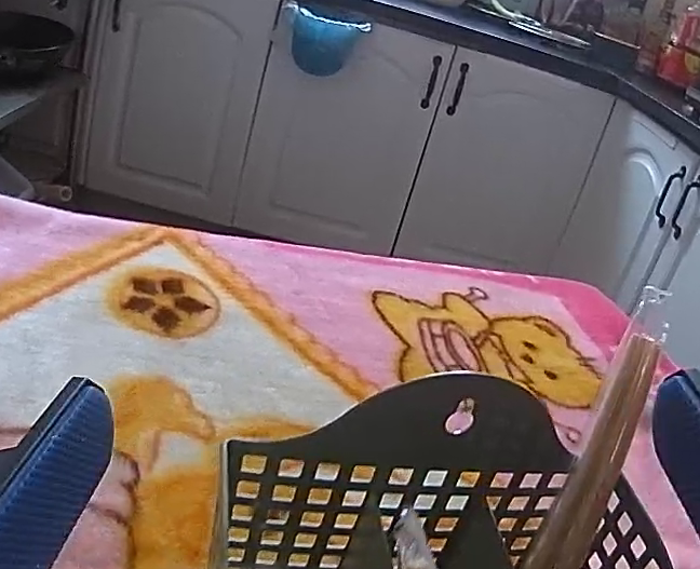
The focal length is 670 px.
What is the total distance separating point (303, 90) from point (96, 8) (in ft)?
1.721

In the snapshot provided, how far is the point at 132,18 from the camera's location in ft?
4.609

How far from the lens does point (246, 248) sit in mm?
617

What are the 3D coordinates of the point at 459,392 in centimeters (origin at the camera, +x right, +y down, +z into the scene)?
(4.0, 4.0, 24.3)

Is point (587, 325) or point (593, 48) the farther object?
point (593, 48)

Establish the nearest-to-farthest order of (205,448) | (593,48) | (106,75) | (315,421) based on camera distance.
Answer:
(205,448), (315,421), (106,75), (593,48)

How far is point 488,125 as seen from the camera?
1.498 metres

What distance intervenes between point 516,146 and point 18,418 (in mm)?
1363

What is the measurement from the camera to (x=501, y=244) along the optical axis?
1652mm

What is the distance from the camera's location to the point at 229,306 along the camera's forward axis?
52.6 centimetres

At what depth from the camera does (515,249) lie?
5.438 feet

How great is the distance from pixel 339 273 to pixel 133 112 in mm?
1109

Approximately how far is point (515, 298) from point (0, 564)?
63.7 cm

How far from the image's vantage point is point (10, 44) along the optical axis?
1155 mm

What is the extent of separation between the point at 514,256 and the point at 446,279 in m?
1.050

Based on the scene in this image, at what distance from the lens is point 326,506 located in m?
0.260

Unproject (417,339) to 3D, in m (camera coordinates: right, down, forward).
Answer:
(0.056, 0.046, 0.557)

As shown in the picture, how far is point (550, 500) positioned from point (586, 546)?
28mm

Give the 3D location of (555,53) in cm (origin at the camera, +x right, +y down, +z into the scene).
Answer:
(47.7, -52.8, 142.5)

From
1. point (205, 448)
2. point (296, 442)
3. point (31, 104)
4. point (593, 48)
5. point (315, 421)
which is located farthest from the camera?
point (593, 48)

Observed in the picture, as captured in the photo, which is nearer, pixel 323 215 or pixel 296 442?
pixel 296 442

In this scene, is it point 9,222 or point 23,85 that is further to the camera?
point 23,85

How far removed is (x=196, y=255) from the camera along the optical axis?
579mm
